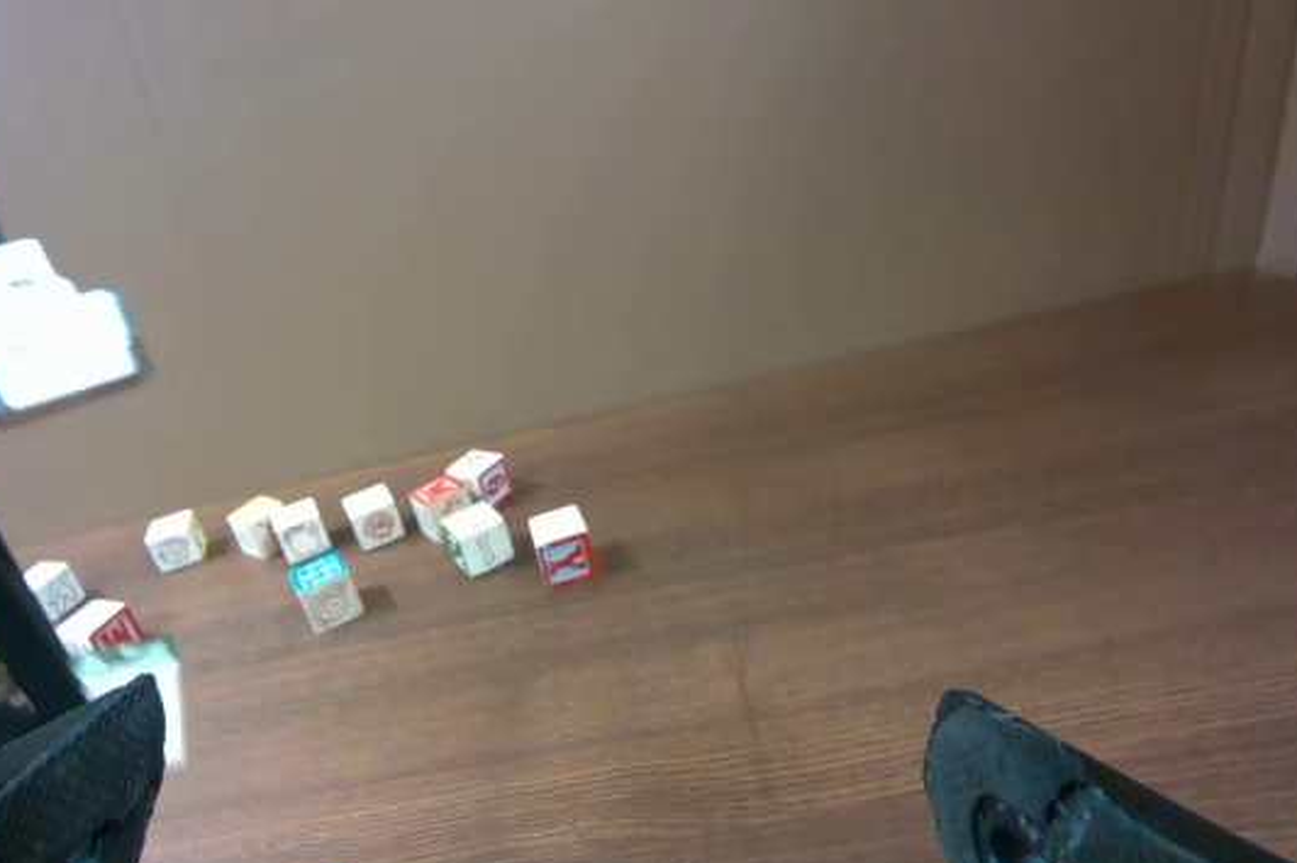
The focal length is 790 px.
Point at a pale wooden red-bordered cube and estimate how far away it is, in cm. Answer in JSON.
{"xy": [561, 539], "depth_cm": 43.2}
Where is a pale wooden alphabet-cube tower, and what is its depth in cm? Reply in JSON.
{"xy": [474, 527], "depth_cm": 46.3}
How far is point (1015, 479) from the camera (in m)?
0.428
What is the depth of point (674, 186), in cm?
57.1
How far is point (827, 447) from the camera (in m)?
0.506
